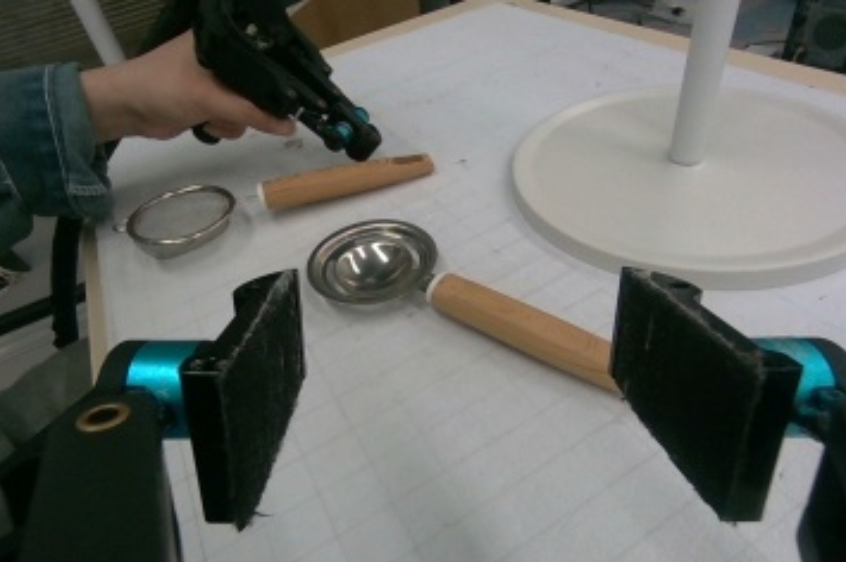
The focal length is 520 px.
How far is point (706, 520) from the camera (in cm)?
17.7
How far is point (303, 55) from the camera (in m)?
0.36
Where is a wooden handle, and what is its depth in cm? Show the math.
Pixel: (310, 186)
Opposite edges: (263, 197), (431, 163)
Span in the image = sqrt((431 - 263)**2 + (197 - 163)**2) = 171 px
Physical span ~ 11.8 cm
Depth = focal length * physical span / span in the image = 520 * 11.8 / 171 = 35.9 cm
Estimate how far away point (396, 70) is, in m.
0.53
